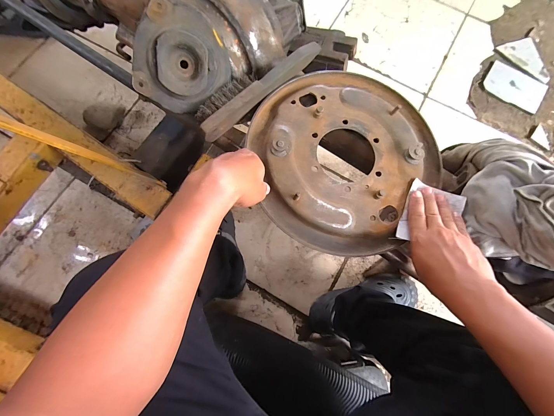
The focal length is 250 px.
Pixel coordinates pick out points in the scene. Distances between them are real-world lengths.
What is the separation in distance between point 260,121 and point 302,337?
54.8 centimetres

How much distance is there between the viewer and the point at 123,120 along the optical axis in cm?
76.9

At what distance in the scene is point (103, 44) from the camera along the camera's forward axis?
33.77 inches

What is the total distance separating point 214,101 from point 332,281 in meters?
0.537

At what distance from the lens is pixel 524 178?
336 mm

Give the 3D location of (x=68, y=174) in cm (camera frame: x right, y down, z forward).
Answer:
(-60.6, -9.7, 73.2)

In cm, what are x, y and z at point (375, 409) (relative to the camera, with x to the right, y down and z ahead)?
(13.1, 26.9, 33.7)

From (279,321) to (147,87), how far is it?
23.43 inches

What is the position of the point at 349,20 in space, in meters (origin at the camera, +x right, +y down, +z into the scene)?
(0.258, -0.667, 0.898)

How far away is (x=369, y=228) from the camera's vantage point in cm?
36.4

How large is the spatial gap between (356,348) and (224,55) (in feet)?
1.887

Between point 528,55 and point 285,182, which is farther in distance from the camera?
point 528,55

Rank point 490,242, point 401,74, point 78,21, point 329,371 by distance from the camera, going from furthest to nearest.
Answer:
1. point 401,74
2. point 78,21
3. point 329,371
4. point 490,242

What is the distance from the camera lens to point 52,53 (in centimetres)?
75.8

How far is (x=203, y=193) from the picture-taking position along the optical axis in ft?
0.772

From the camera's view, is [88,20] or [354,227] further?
[88,20]

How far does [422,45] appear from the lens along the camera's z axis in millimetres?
880

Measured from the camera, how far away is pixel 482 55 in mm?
866

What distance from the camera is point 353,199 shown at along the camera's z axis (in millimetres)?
374

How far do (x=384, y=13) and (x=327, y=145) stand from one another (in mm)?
786

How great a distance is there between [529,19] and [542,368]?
1.264 meters

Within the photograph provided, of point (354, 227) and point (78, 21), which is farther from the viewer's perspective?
point (78, 21)

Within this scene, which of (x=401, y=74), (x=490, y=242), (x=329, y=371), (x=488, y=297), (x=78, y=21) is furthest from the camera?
(x=401, y=74)
